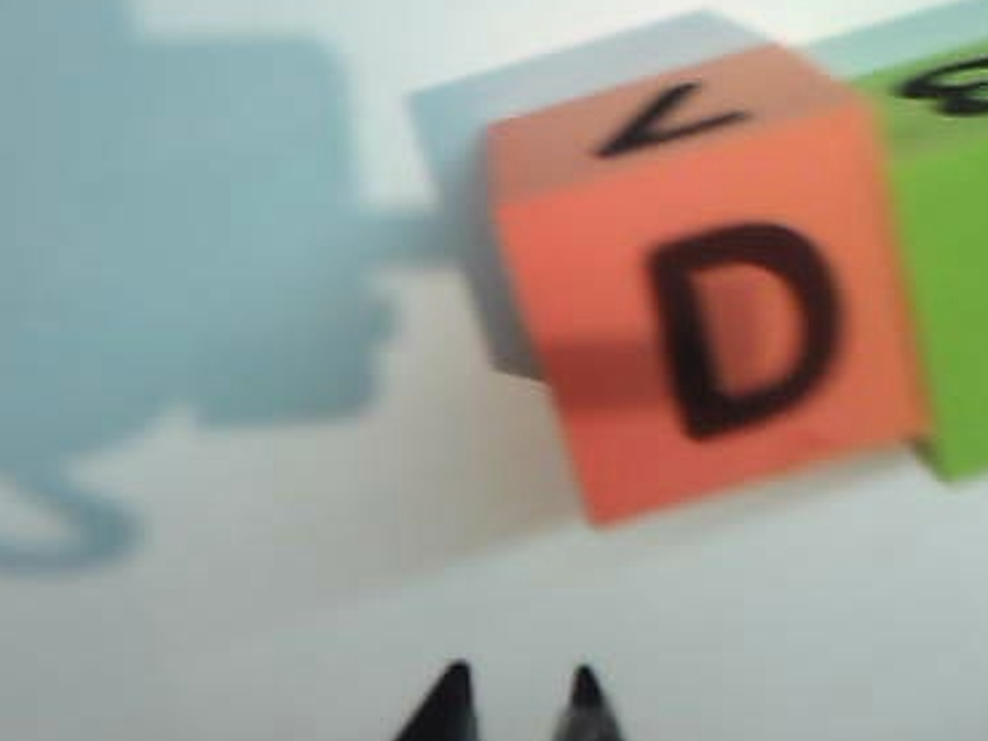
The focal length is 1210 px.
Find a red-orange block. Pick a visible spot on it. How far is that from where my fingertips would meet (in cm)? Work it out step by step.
Where the fingertips would meet: at (519, 715), depth ≈ 9.5 cm
Red-orange block: at (689, 212), depth ≈ 15.5 cm
Ahead = object depth − fingertip depth = 15.5 − 9.5 = 6.0 cm
Right of the fingertips ≈ 1.6 cm
Down from the fingertips ≈ -4.0 cm
Distance = √(ahead² + right² + down²) = √(6.0² + 1.6² + (-4.0)²) = 7.4 cm
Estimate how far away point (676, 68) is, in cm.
19.9
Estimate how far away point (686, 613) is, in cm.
23.6
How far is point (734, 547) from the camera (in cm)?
23.3
